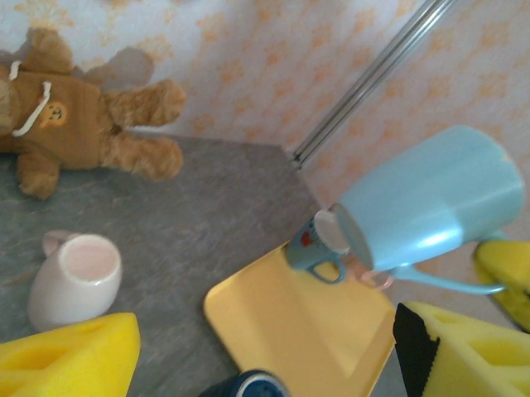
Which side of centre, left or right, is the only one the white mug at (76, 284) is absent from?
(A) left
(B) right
(B) right

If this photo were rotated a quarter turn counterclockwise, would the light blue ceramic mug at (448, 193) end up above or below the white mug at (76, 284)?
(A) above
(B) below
(A) above

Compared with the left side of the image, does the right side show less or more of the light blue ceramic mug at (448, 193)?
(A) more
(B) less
(A) more

